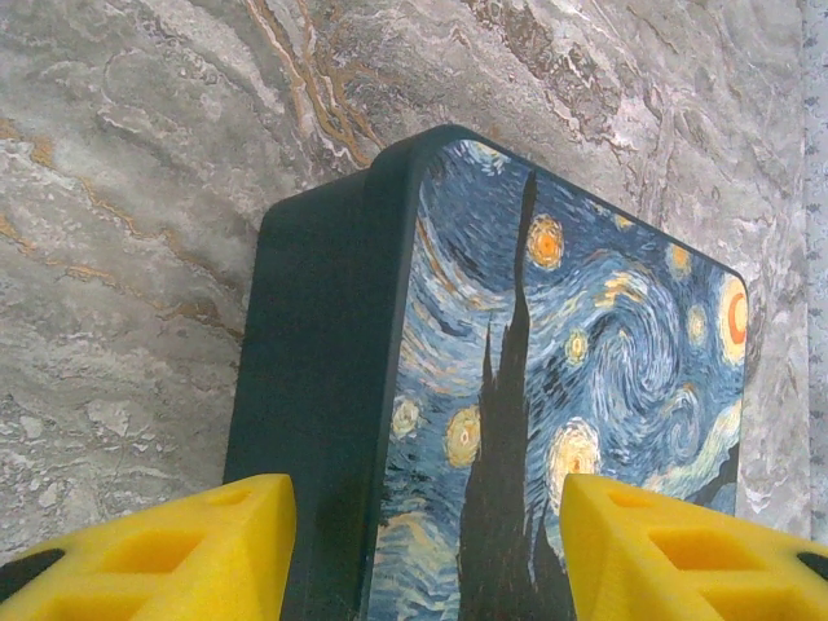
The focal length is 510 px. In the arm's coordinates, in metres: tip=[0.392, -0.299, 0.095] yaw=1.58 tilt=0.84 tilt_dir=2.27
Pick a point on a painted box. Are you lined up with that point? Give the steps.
Painted box: pixel (470, 335)
Spot straight below the gripper: (426, 502)
Error right in the picture: about 0.010 m
Error up in the picture: about 0.030 m
Picture right, in the arm's axes = (cos(yaw), sin(yaw)) = (cos(1.58), sin(1.58)) = (-0.009, 1.000)
Picture up, in the arm's axes = (-sin(yaw), cos(yaw)) = (-1.000, -0.009)
Move = error right * picture right + error up * picture up = 0.010 * (-0.009, 1.000) + 0.030 * (-1.000, -0.009) = (-0.030, 0.010) m
Goal = tip + move = (0.392, -0.299) + (-0.030, 0.010) = (0.362, -0.289) m
Length of the move = sqrt((-0.030)^2 + 0.010^2) = 0.032 m
Lined up (within 0.02 m)? 0.032 >= 0.02, so no
